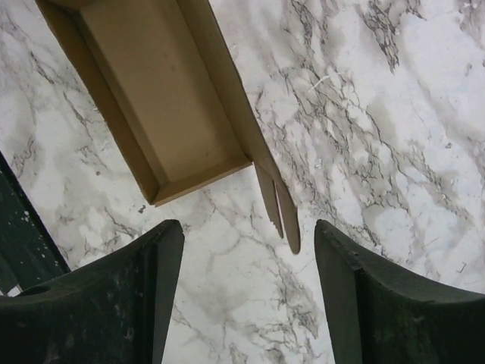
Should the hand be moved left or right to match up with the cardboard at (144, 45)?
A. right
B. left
B
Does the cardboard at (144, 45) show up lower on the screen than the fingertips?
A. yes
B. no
B
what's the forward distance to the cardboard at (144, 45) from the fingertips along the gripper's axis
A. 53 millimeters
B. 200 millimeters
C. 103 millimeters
B
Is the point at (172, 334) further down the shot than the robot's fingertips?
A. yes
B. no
A
